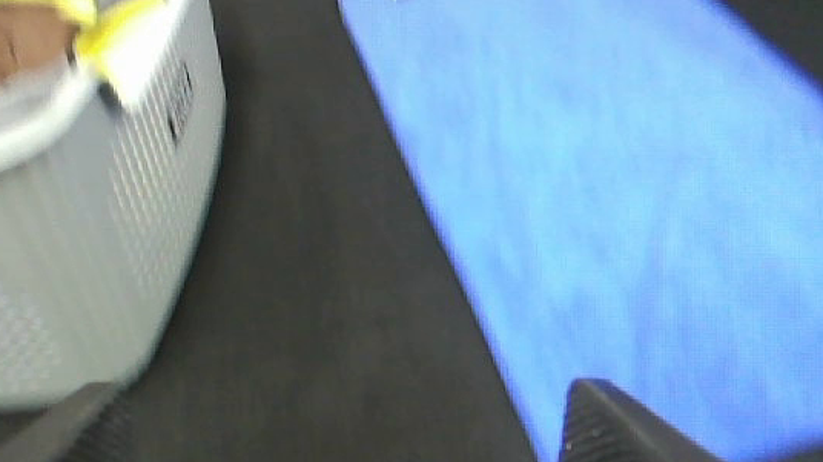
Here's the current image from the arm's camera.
Left or right: where is the basket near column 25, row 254 relative to the jaws? Tell me briefly. Confirmed: left.
How far forward must the end effector still travel before its fingertips come level with the basket? Tell me briefly. That'd be 9.3 in.
